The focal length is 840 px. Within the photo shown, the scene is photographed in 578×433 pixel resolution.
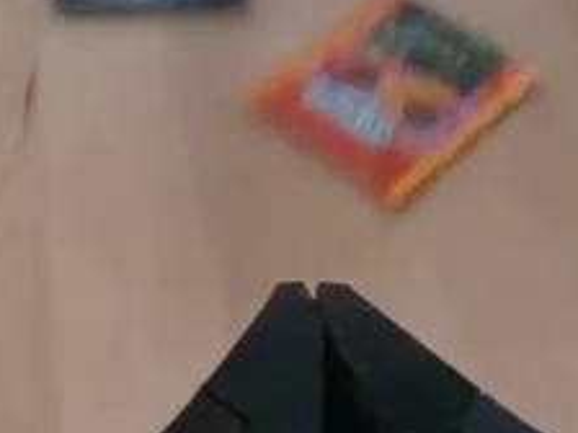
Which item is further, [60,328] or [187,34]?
[187,34]

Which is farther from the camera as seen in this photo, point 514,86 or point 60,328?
point 514,86

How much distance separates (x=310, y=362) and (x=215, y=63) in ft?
0.70

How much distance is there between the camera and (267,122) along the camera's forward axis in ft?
0.89

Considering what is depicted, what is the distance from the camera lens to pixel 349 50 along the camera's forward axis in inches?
11.21

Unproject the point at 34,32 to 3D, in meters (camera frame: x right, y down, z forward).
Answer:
(-0.092, -0.067, 0.296)

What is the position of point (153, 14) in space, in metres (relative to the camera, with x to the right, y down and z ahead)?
(-0.050, -0.074, 0.302)

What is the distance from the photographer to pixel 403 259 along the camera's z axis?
23.8cm

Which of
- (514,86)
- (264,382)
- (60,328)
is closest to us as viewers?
(264,382)

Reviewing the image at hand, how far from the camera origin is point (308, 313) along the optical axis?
0.10 metres

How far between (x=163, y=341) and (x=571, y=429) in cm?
10.3

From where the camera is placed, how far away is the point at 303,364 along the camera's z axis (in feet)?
0.28

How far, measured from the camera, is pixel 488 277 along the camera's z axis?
235mm

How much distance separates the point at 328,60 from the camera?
0.926ft

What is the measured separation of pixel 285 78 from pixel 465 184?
6.8cm

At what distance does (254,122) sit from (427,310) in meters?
0.08

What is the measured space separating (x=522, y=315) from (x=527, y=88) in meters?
0.09

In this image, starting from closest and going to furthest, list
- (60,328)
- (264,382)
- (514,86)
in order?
(264,382), (60,328), (514,86)

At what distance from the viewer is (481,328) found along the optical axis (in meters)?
0.23

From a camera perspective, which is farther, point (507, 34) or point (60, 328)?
point (507, 34)

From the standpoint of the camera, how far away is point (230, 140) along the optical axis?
0.27m

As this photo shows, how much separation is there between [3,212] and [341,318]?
17.3 cm

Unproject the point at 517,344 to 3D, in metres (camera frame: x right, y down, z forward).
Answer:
(0.058, 0.033, 0.223)
